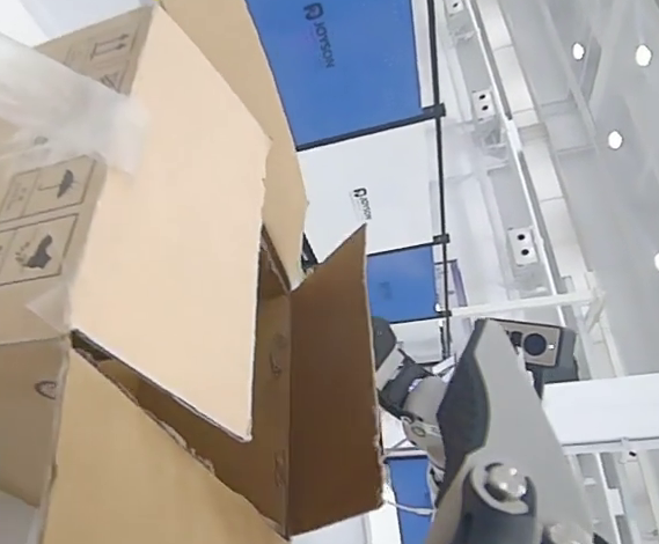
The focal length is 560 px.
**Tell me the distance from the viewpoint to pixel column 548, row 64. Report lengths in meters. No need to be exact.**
Close to 7.47 m.

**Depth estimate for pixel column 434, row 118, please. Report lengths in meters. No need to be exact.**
Pixel column 434, row 118 sits about 3.34 m away.

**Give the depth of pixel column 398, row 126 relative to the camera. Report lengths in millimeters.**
3381 mm, roughly.

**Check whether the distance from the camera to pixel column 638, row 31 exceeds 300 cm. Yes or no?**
Yes

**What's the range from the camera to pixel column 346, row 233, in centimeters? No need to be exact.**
Approximately 428 cm.

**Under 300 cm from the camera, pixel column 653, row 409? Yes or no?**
No

